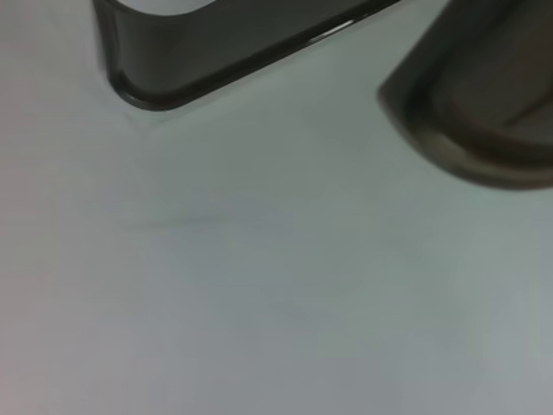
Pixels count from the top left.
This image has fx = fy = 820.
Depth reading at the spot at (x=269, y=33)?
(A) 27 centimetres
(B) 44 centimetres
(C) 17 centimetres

(A) 27 centimetres

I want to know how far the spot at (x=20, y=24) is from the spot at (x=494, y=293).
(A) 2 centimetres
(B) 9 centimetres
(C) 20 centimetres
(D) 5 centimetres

(C) 20 centimetres

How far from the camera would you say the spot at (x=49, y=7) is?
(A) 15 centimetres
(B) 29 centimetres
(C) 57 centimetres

(B) 29 centimetres

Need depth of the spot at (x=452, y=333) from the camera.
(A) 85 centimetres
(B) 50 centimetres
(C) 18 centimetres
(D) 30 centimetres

(D) 30 centimetres

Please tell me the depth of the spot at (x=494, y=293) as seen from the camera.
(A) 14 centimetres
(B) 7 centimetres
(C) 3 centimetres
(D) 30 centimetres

(D) 30 centimetres

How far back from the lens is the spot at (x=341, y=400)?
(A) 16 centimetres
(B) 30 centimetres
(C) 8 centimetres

(B) 30 centimetres

